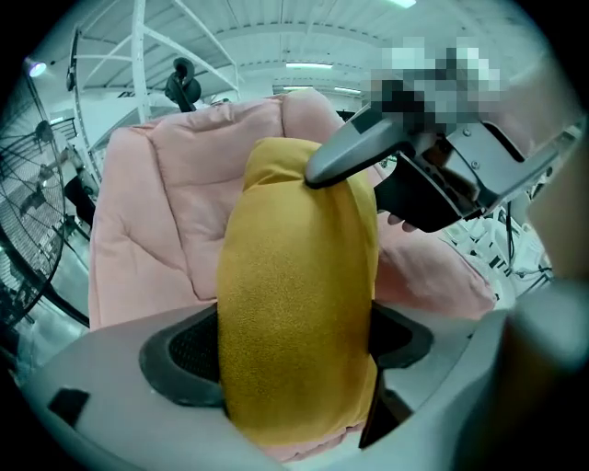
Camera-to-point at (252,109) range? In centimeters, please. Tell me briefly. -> The point at (252,109) sits 28.9 cm from the camera.
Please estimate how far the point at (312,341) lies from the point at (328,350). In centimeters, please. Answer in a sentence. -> The real-world distance between the point at (312,341) and the point at (328,350) is approximately 1.4 cm.
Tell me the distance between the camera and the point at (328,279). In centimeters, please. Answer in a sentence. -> The camera is separated from the point at (328,279) by 9.4 cm.
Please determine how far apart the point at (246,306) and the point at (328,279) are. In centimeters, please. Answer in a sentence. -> As the crow flies, the point at (246,306) to the point at (328,279) is 5.9 cm.
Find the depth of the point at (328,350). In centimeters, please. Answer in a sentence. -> Relative to the camera, the point at (328,350) sits at a depth of 7.7 cm.
